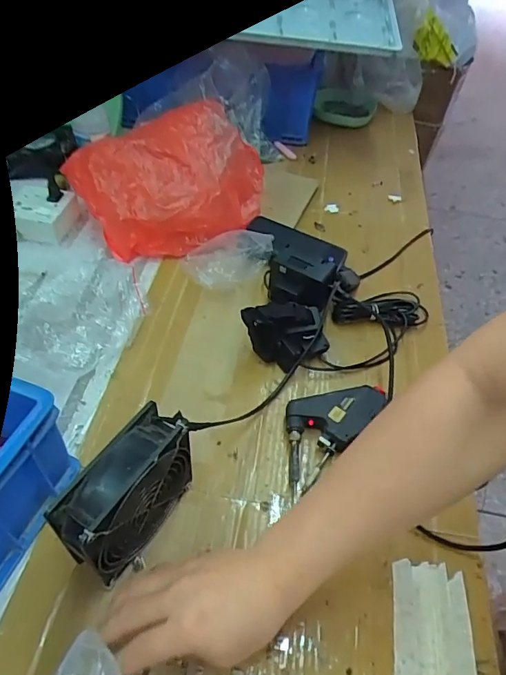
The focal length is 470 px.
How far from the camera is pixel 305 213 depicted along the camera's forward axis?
31.19 inches

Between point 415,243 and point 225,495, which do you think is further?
point 415,243

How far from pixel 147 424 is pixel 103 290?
1.004 feet

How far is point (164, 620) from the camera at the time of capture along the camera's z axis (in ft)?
1.128

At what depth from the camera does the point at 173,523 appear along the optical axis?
450mm

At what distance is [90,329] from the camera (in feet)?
1.955

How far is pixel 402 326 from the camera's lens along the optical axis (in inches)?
24.57

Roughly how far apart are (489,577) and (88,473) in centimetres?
116.5

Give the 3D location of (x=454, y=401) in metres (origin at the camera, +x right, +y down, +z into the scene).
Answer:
(0.131, 0.041, 0.303)

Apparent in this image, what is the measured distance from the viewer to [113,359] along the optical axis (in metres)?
0.573

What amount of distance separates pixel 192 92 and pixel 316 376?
59.2 centimetres

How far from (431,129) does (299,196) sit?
555 millimetres

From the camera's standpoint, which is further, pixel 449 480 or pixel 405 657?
pixel 405 657

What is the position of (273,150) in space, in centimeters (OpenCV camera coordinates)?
(4.1, -38.0, 95.1)

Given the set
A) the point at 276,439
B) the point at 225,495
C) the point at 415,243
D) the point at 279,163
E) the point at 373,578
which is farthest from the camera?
the point at 279,163

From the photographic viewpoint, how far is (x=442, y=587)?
0.427 meters

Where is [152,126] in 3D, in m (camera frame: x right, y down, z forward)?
(-0.153, -0.320, 0.710)

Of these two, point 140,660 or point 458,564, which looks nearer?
point 140,660

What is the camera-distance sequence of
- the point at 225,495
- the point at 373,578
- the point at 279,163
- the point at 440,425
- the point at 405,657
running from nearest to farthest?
the point at 440,425, the point at 405,657, the point at 373,578, the point at 225,495, the point at 279,163

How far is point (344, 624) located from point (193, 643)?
0.142m

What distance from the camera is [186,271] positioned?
0.686 metres

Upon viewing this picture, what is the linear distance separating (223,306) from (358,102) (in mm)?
794

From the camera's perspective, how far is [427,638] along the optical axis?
0.398m
